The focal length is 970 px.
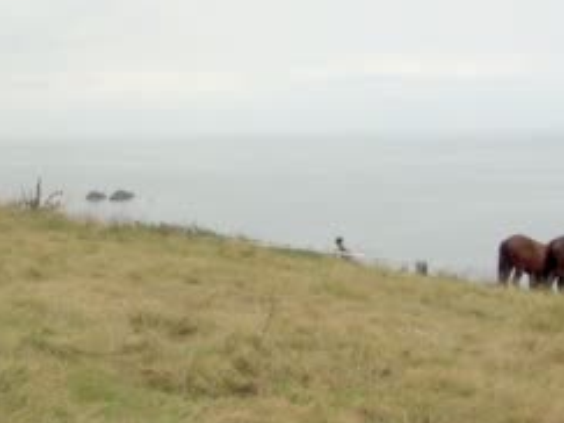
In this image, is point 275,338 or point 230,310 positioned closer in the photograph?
point 275,338

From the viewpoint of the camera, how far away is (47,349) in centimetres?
624

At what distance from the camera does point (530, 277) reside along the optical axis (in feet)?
62.9

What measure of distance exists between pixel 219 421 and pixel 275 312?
366 centimetres

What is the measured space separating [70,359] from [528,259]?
14149 millimetres

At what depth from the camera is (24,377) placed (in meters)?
5.34

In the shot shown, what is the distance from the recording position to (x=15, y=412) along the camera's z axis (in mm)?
4665

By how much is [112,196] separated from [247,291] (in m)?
27.8

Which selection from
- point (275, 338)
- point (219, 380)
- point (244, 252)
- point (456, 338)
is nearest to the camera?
point (219, 380)

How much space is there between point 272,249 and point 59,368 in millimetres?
9884

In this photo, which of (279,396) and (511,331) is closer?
(279,396)

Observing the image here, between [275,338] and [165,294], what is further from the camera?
[165,294]

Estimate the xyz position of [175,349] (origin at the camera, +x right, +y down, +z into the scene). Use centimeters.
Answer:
(-73, 94, 657)

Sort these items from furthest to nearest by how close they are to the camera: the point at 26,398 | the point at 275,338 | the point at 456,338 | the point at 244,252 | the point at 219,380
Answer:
1. the point at 244,252
2. the point at 456,338
3. the point at 275,338
4. the point at 219,380
5. the point at 26,398

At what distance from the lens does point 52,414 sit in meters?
4.74

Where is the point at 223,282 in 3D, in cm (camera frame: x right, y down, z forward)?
(-64, 76, 1049)

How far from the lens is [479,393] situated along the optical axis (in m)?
6.30

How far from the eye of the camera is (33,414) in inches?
184

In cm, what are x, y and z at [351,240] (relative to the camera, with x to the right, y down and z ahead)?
(258, 110, 3791)

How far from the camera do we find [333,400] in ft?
19.0

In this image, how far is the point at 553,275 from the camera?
19477mm

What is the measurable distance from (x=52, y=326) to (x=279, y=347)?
1638 mm

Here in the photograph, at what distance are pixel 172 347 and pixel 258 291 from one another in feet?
11.4
